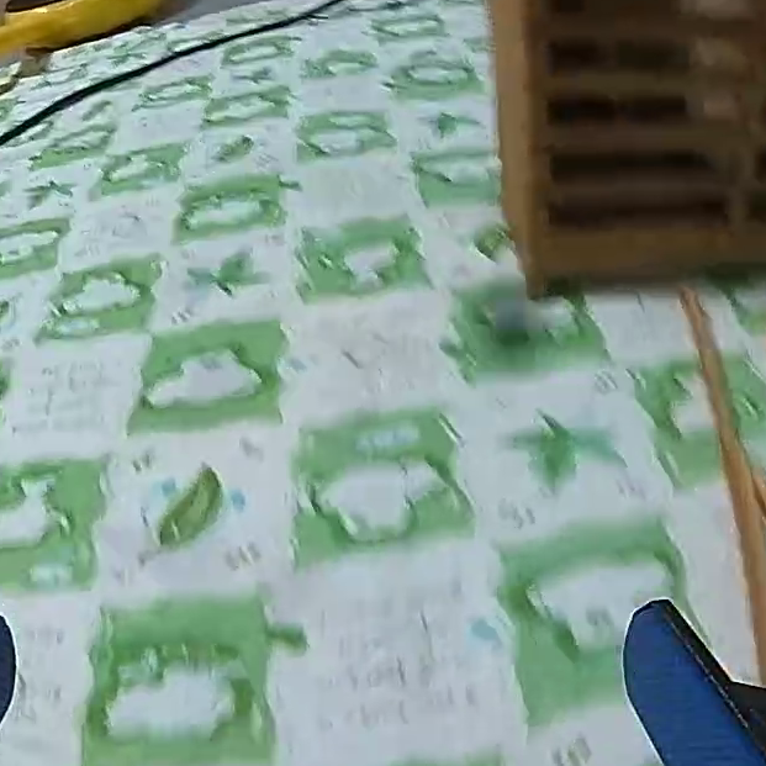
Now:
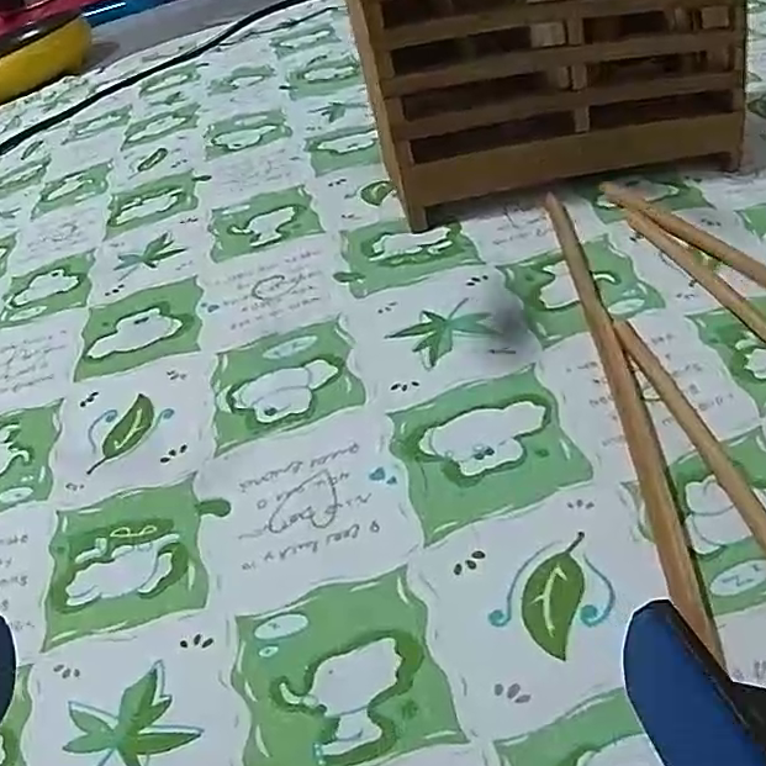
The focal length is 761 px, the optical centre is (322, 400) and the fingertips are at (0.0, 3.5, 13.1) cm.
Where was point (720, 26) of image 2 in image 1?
out of view
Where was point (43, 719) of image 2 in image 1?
out of view
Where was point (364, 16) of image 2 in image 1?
[525, 51]
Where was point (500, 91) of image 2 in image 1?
[654, 163]
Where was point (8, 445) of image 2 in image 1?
[44, 503]
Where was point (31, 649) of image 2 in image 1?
out of view
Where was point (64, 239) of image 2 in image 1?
[126, 235]
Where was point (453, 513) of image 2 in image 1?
[561, 694]
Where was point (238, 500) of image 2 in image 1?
[317, 633]
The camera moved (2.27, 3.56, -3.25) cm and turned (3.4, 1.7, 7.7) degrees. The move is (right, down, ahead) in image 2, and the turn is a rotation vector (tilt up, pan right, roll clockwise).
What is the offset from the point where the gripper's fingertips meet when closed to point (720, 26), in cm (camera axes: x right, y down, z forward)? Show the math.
Match in image 1: out of view, so can't triangulate
Depth by eye ~ 22.5 cm
Right of the camera ~ 14.5 cm
Down from the camera ~ -13.6 cm
Offset = (right, down, depth) - fingertips = (14.5, -13.6, 22.5) - (0.0, 3.5, 13.1) = (14.5, -17.1, 9.4) cm
If I closed now, would that point be between the fingertips? no
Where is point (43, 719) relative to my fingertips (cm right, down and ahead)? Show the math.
Match in image 1: out of view, so can't triangulate
Depth by eye ~ 15.3 cm
Right of the camera ~ -6.3 cm
Down from the camera ~ 7.2 cm
Offset = (right, down, depth) - fingertips = (-6.3, 7.2, 15.3) - (0.0, 3.5, 13.1) = (-6.3, 3.7, 2.2) cm
If I closed now, would that point be between the fingertips? no
